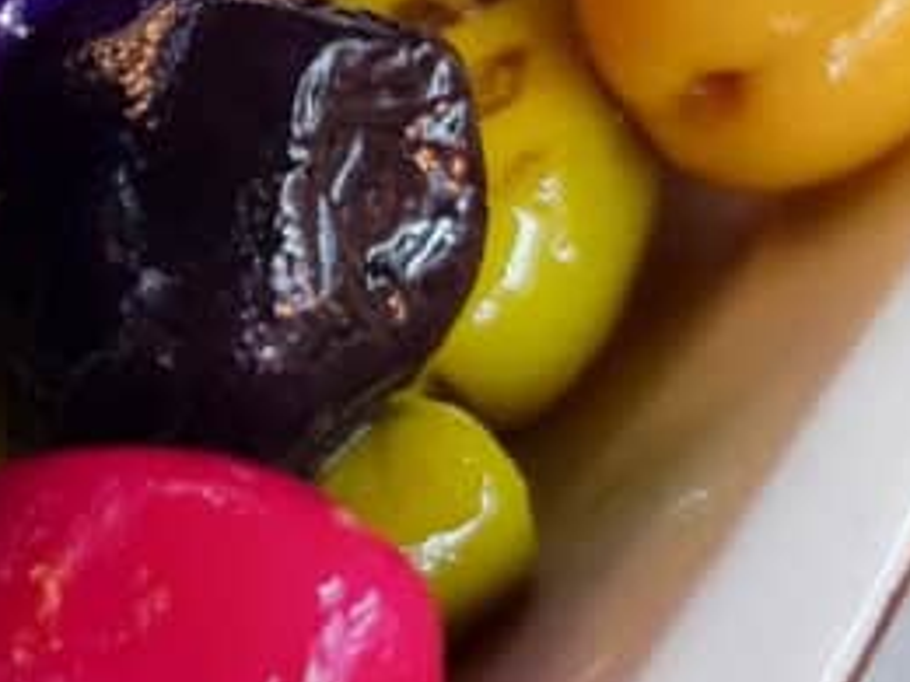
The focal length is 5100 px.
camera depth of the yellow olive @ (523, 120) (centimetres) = 20.9
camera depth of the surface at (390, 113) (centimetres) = 19.2
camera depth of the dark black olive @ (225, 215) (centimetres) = 19.0
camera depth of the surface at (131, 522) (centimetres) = 18.7
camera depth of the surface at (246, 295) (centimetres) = 19.0
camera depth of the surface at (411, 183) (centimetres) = 19.2
